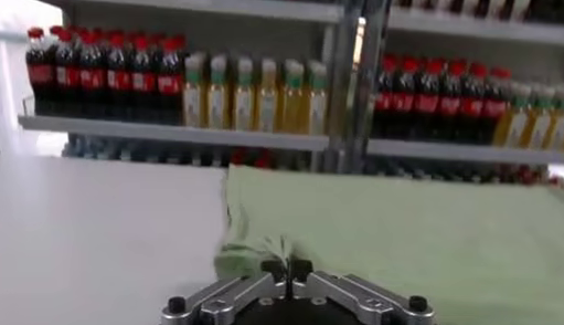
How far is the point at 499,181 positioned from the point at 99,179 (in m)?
1.31

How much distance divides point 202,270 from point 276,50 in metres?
1.15

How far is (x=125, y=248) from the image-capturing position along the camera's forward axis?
12.75 inches

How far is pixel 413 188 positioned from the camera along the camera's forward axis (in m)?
0.53

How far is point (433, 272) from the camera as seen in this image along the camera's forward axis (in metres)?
0.34

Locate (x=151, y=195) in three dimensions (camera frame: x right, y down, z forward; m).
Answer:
(-0.157, 0.039, 0.430)

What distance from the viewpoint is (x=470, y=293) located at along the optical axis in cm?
30.8

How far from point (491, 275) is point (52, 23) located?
1748 millimetres

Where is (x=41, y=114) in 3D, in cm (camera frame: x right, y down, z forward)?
(-67.8, -13.5, 99.0)

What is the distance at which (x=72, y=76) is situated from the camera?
97.0 cm

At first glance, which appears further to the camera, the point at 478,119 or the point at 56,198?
the point at 478,119

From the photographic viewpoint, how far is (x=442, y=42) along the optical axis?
53.42 inches

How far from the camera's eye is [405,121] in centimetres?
110.8

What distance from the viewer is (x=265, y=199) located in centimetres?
44.0

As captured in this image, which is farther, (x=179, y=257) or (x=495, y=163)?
(x=495, y=163)

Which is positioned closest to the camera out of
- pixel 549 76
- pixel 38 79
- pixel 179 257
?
pixel 179 257

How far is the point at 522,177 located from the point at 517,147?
190 millimetres

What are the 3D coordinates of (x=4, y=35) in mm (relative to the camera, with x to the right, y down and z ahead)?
(-1186, -540, 1504)

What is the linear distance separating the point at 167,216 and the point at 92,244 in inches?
3.33

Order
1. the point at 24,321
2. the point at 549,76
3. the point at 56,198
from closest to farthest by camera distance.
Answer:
1. the point at 24,321
2. the point at 56,198
3. the point at 549,76

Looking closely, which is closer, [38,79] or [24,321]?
[24,321]

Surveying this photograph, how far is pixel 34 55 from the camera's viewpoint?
950 millimetres

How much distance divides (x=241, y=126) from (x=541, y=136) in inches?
36.05
